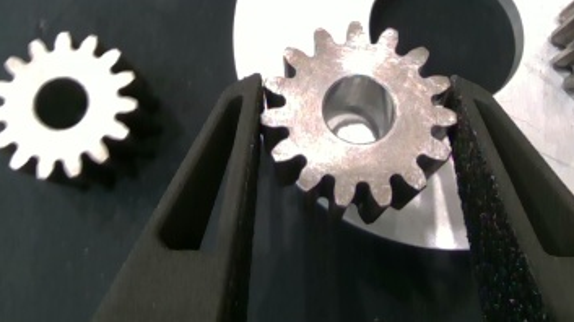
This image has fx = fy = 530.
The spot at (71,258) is 0in above the table.
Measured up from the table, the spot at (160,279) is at 4in.
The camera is 6in above the table.
